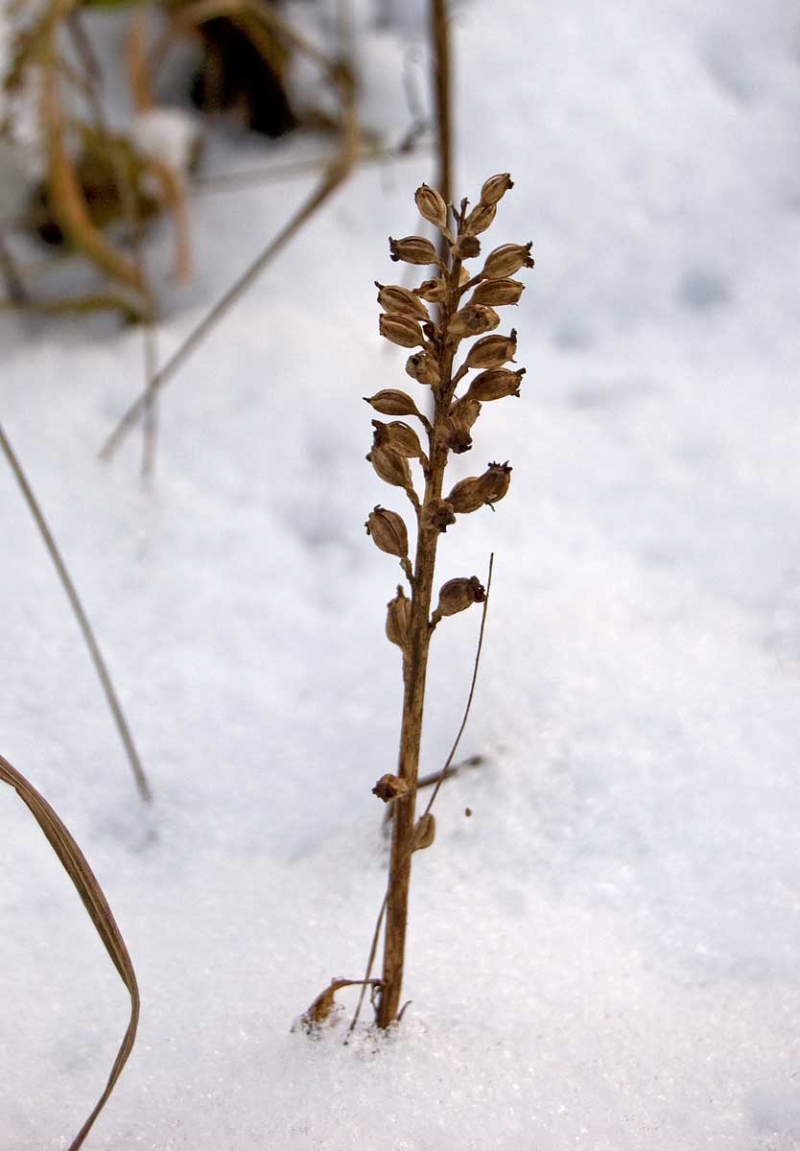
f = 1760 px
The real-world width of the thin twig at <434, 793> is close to 0.1 cm.
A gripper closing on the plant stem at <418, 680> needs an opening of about 0.5 cm.
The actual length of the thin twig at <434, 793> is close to 14.4 cm.
